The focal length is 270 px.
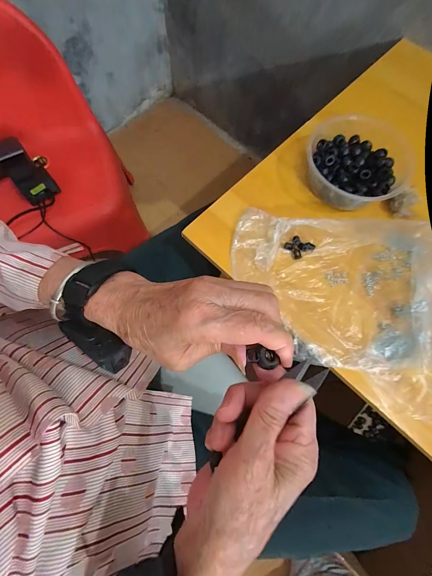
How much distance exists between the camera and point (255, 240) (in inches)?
15.50

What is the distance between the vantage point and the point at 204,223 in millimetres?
402

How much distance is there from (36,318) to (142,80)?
47.97 inches

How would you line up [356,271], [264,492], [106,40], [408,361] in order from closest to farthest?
[264,492], [408,361], [356,271], [106,40]

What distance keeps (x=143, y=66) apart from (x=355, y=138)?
1052mm

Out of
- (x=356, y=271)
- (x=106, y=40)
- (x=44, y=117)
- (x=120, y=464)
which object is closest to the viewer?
(x=120, y=464)

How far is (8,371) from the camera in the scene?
0.721 feet

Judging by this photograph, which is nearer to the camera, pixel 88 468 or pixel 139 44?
pixel 88 468

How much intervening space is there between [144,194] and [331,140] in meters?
0.885

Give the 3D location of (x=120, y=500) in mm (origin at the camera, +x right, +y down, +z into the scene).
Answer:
(-84, 189, 243)

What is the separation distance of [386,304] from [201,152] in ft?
3.289

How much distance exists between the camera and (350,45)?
615mm

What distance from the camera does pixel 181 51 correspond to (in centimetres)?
105.2

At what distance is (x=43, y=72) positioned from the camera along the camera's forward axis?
1.891 feet

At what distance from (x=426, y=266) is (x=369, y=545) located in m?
0.355

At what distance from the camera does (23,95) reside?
0.595 meters

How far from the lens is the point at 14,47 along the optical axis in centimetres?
52.9

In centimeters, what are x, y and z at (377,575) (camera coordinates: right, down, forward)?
(30.2, 53.9, 51.4)

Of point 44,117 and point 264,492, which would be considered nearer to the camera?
point 264,492

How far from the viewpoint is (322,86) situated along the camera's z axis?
0.723 m

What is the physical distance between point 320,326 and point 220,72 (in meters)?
0.987

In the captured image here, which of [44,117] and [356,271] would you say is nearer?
[356,271]

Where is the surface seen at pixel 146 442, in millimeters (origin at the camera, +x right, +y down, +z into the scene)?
(-73, 161, 285)
